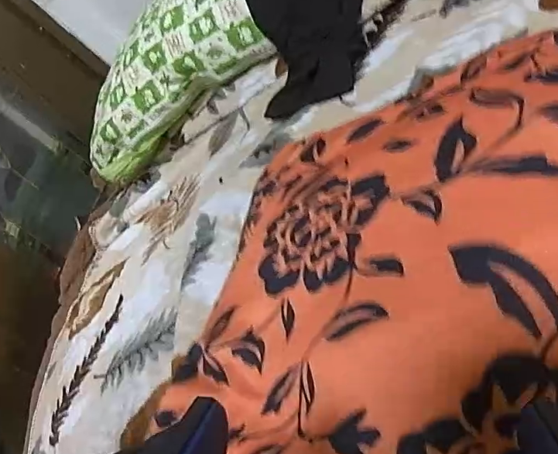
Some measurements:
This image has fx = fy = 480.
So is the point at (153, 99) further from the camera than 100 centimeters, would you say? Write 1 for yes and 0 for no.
0
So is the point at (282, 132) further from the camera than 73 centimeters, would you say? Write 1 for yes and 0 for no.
0
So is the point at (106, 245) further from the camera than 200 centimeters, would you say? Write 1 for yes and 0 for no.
0
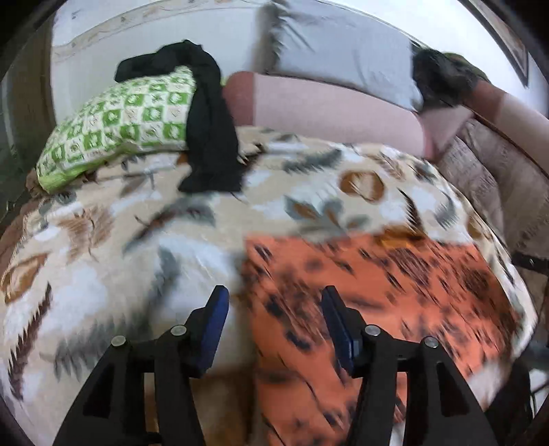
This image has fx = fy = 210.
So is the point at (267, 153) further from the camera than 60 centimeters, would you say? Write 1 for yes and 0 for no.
0
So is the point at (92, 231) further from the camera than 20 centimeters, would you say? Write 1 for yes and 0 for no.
1
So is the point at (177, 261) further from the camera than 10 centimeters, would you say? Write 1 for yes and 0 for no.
1
